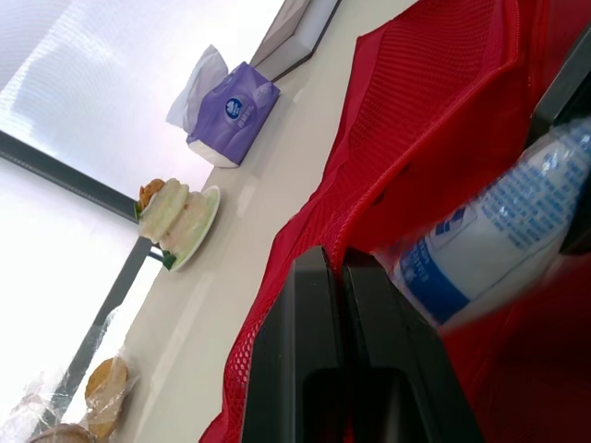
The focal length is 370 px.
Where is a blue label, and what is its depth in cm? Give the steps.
Location: (428, 283)
Opposite edges: (407, 252), (453, 314)
Size in the image = √((453 - 407)² + (314 - 252)²) = 77 px
Real size ≈ 2.0 cm
Distance = focal length × real size / size in the image = 370 × 2.0 / 77 = 9.6 cm
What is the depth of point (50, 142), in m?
0.660
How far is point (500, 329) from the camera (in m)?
0.115
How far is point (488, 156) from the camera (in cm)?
13.7
